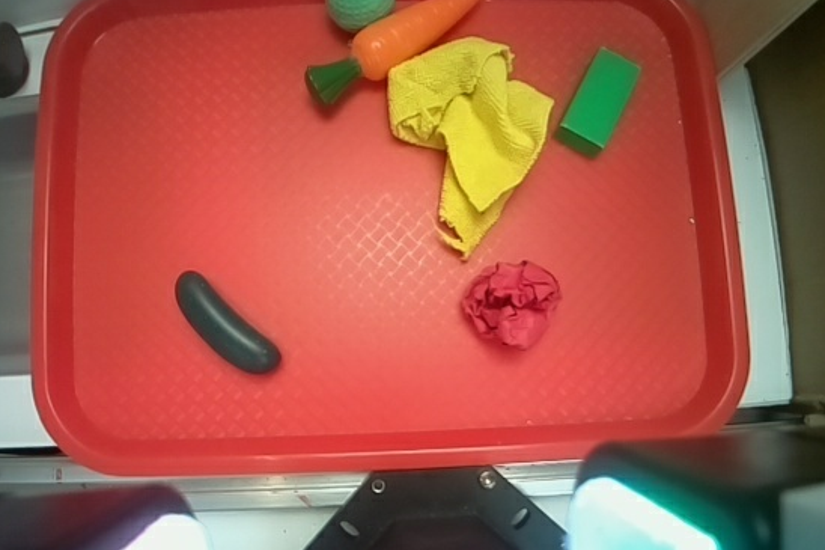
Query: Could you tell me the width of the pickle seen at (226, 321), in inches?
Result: I'd estimate 0.9 inches.
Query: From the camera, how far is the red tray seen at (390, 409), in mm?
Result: About 283 millimetres from the camera.
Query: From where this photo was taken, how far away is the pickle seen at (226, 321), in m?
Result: The depth is 0.262 metres.
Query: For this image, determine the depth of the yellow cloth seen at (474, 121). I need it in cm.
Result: I'd estimate 27.5 centimetres.
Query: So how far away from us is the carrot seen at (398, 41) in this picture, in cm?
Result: That's 27.2 centimetres.
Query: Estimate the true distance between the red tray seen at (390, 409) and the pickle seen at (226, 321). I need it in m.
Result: The distance is about 0.102 metres.
